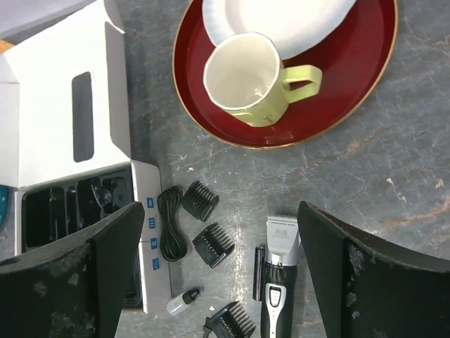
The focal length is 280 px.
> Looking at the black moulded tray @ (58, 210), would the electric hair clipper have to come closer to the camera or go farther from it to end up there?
Farther.
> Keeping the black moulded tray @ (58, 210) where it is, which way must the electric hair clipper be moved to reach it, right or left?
Left.
